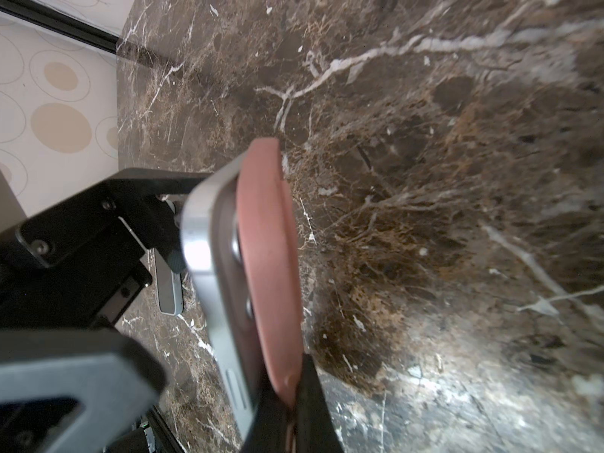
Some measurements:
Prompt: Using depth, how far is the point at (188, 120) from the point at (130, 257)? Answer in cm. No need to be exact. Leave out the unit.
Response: 23

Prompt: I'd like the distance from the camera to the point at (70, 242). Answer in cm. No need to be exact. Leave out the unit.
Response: 11

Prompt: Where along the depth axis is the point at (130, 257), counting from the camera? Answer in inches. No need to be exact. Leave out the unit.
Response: 6

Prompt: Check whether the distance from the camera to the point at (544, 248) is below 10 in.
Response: Yes

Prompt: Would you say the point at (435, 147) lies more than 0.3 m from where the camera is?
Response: No

